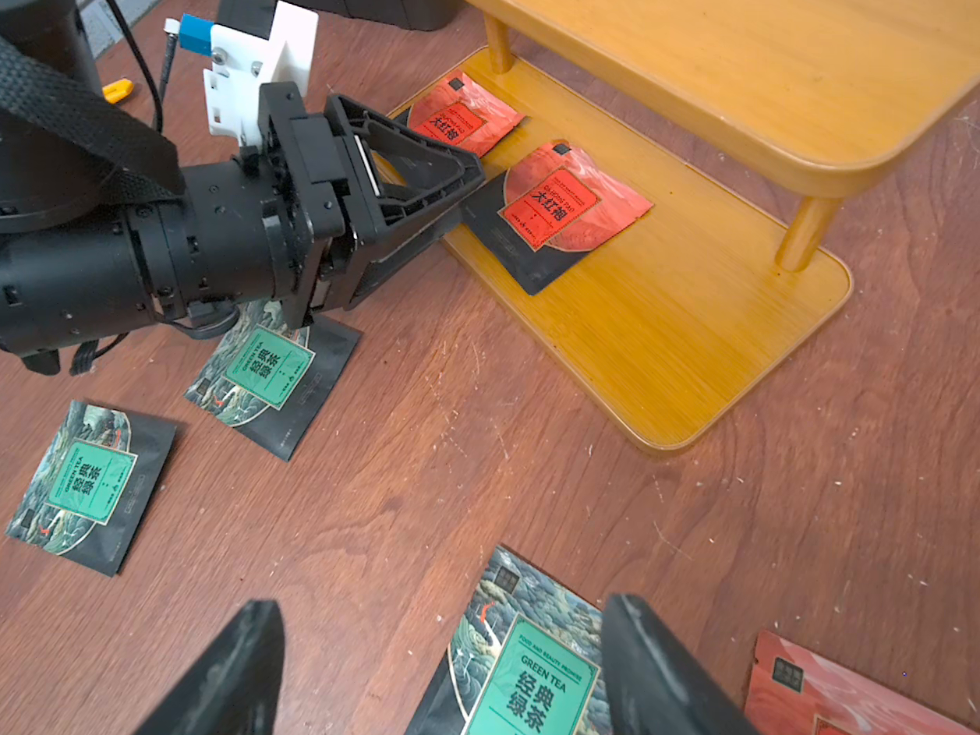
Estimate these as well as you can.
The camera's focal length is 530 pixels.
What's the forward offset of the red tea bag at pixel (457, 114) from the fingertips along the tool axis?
338 mm.

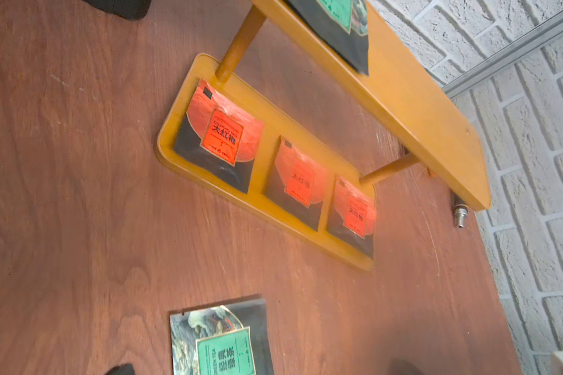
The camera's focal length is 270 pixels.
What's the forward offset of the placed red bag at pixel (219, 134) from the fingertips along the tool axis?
216 mm.

